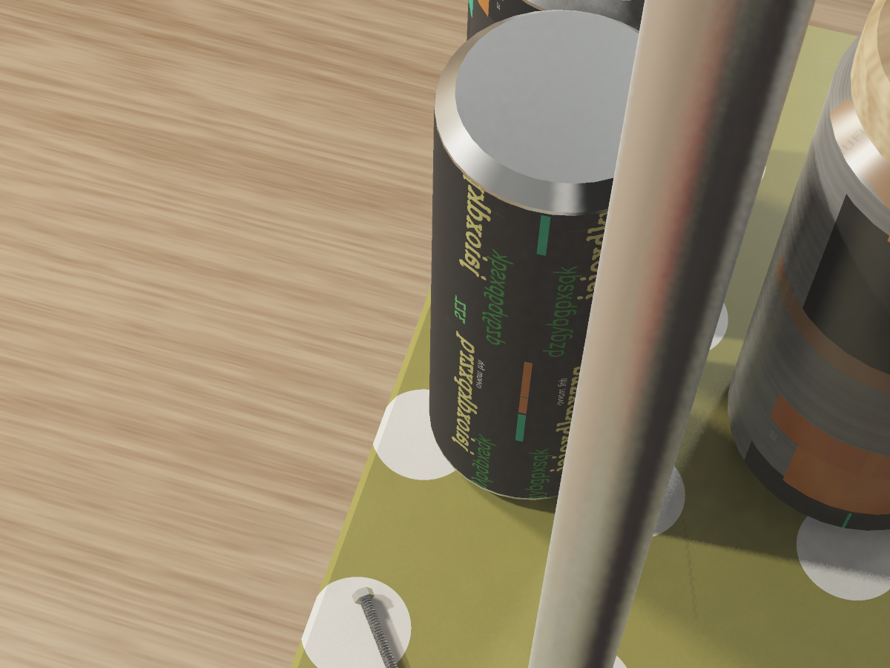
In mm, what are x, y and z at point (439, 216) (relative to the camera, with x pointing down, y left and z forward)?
(-25, 1, 337)

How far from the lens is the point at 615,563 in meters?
0.27

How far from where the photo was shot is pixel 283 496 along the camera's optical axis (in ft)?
3.69

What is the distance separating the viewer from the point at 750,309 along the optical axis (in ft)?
1.48

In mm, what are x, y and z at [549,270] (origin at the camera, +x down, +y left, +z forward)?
(-13, -21, 323)

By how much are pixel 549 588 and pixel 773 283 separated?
0.11 metres

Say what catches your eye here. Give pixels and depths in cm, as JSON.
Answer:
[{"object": "bolt", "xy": [374, 625], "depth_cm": 39.4}]

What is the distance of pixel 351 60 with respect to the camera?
1.34m

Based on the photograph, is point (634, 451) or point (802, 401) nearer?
point (634, 451)

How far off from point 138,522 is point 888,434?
0.82m

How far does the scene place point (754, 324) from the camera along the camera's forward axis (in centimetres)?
39.4

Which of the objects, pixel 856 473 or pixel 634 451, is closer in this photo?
pixel 634 451

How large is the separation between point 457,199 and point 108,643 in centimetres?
81.2

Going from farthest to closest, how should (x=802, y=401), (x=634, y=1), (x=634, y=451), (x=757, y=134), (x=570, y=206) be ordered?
(x=802, y=401) > (x=634, y=1) > (x=570, y=206) > (x=634, y=451) > (x=757, y=134)

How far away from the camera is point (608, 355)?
21.8cm

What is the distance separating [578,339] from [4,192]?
1.00 metres

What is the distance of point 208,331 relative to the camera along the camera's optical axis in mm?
1195

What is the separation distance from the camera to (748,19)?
0.518 ft
